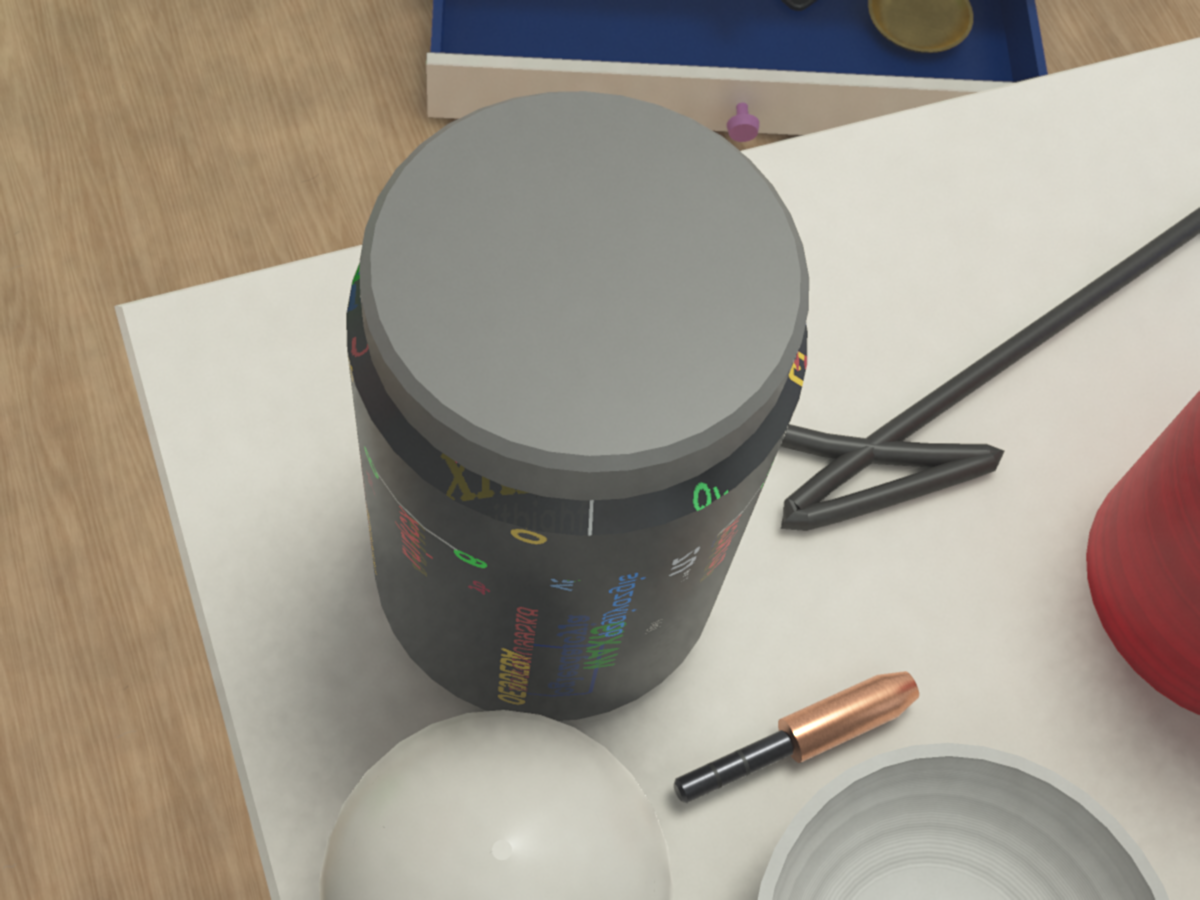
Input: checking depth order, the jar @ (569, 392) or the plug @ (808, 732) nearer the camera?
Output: The jar.
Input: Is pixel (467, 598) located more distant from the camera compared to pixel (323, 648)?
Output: No.
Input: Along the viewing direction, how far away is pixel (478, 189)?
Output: 10.7in.
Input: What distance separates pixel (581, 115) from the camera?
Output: 11.1in.
